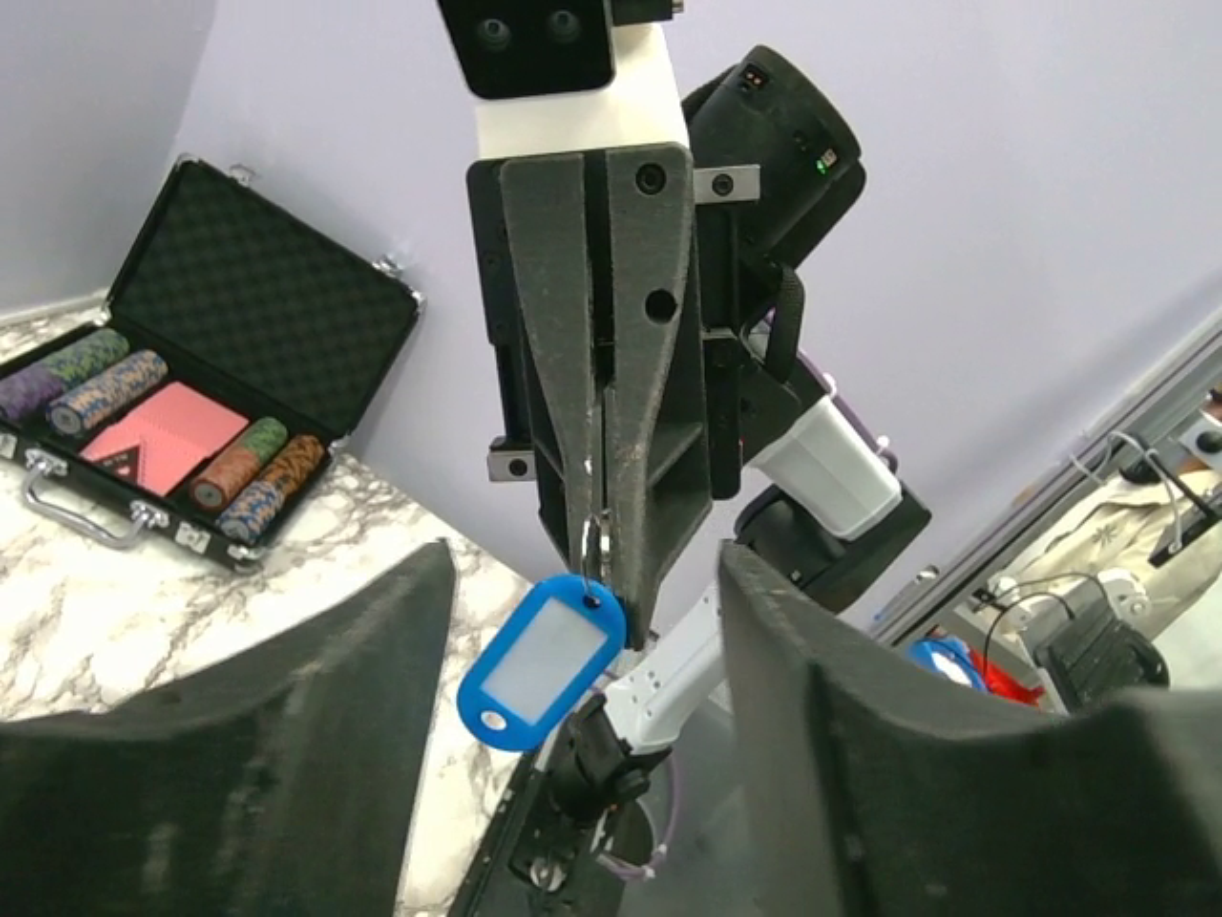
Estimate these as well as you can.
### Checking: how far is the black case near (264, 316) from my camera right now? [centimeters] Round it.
86 centimeters

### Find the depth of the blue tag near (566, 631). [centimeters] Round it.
15 centimeters

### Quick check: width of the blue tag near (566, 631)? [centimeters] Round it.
2 centimeters

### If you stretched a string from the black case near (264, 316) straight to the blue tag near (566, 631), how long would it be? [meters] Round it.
0.84 meters

